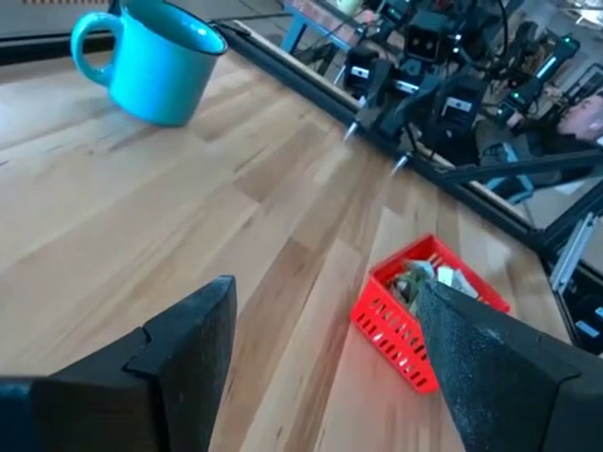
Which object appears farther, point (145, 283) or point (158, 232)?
point (158, 232)

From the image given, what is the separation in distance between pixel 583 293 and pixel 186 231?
29.00 inches

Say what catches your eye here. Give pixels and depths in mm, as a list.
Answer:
- basket (388, 313): 337 mm

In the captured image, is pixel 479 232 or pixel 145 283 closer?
pixel 145 283

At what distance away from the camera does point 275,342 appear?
0.31 metres

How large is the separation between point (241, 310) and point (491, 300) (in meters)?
0.26

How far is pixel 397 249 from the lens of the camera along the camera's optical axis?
0.50 meters

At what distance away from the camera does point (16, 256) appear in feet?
0.84

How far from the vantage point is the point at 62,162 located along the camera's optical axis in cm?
33.6

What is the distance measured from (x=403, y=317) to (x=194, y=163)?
0.26m

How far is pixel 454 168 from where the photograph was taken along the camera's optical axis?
2.438 feet

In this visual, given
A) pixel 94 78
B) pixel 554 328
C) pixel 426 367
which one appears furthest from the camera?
pixel 554 328

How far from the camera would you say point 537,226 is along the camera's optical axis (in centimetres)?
76.9

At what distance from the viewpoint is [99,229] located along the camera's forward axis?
30.6 centimetres

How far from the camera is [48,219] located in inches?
11.39

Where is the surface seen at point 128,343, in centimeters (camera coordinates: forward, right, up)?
(6.8, -2.9, -2.0)

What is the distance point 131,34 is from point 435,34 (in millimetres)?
362

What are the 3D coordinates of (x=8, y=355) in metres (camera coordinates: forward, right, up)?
(0.215, -0.158, -0.070)
